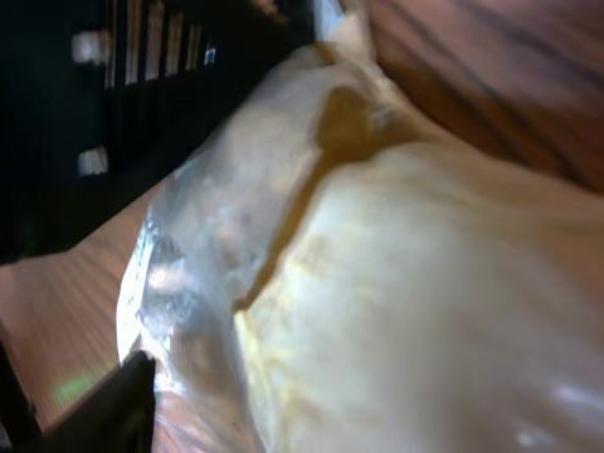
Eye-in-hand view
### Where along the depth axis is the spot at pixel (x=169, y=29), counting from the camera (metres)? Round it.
0.08 m

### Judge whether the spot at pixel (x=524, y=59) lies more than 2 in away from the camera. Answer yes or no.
Yes

